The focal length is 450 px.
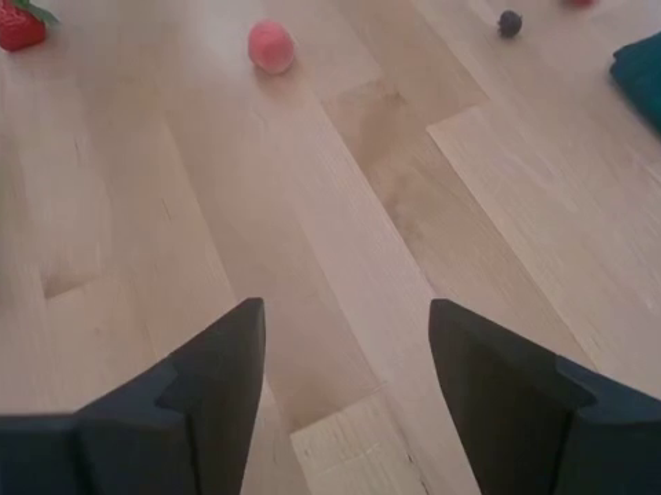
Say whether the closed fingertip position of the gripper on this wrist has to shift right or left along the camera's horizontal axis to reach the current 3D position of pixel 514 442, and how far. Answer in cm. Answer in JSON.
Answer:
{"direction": "right", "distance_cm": 2.3}

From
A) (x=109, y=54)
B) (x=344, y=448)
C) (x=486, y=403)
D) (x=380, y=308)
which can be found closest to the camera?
(x=486, y=403)

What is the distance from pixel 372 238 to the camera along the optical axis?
24.0cm

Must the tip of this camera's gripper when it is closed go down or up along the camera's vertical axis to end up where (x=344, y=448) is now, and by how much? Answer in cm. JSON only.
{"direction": "down", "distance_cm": 7.1}

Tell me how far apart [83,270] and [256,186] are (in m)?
0.106

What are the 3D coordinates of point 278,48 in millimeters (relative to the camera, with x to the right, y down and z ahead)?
(-33, -125, 279)

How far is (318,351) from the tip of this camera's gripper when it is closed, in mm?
112

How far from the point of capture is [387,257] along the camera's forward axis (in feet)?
0.771

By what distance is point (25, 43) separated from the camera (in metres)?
0.313

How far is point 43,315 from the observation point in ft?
0.752

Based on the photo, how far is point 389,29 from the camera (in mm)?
308

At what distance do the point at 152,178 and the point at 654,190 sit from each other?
282 mm

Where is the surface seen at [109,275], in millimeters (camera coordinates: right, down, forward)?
(-120, 15, 237)

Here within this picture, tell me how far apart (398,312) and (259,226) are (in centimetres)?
8.8

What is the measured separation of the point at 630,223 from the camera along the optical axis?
0.237m

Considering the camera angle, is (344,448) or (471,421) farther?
(344,448)

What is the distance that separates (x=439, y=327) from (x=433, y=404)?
0.376 ft

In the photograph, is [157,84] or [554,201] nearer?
[554,201]

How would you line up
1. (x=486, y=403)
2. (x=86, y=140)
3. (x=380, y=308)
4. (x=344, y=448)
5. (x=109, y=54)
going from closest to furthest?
(x=486, y=403), (x=344, y=448), (x=380, y=308), (x=86, y=140), (x=109, y=54)

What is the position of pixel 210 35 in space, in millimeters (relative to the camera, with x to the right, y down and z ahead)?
(-86, -152, 314)

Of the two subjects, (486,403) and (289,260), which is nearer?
(486,403)

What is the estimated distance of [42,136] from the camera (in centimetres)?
28.2

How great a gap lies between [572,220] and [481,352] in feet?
0.618

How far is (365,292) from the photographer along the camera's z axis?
227mm

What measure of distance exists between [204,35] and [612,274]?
0.298 m

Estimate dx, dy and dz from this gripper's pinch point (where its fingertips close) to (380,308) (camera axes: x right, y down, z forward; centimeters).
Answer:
(1.8, 1.2, 11.4)

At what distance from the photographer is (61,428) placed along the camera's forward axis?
0.110 feet
